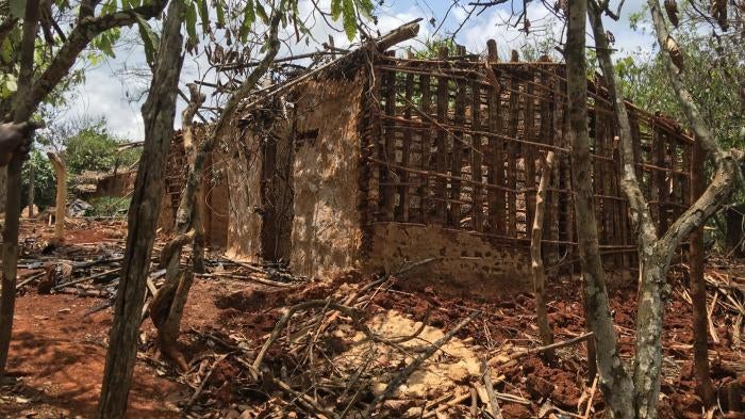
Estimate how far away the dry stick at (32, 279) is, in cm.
653.1
